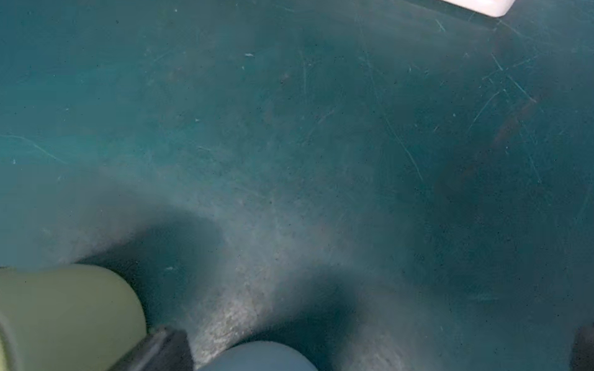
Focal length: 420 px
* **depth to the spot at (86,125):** 274 millimeters.
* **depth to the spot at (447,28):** 235 millimeters.
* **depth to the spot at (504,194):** 221 millimeters.
